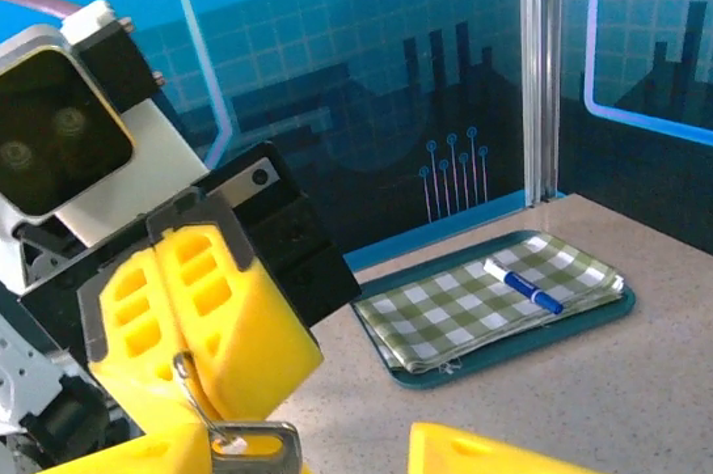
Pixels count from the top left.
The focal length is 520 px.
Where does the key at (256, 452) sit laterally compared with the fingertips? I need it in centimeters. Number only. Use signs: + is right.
-1.1

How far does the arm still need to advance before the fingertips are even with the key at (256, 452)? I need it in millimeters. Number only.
10

